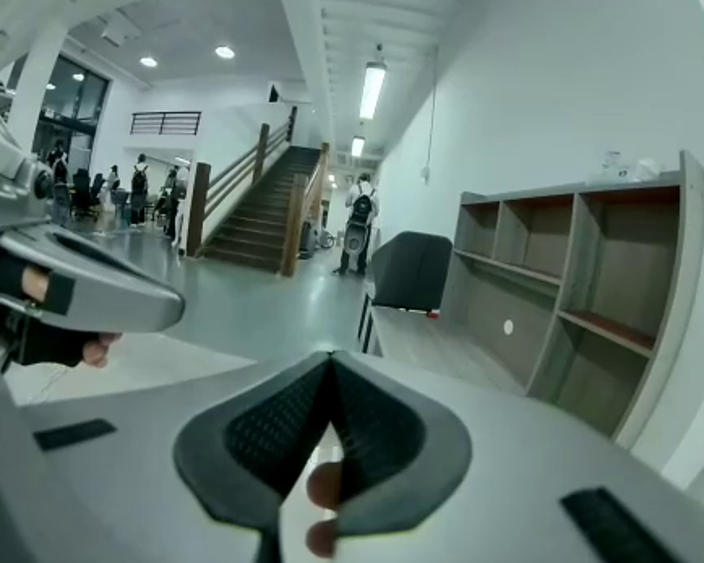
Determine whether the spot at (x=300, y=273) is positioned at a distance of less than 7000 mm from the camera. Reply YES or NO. YES
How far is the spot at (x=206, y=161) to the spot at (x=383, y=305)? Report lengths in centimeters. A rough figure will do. approx. 316 cm
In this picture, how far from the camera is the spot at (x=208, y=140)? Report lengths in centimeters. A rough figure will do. approx. 268 cm
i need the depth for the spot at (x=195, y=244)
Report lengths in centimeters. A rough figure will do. approx. 290 cm
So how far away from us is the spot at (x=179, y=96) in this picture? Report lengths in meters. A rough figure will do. approx. 4.02 m
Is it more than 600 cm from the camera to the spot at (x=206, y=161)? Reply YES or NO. NO
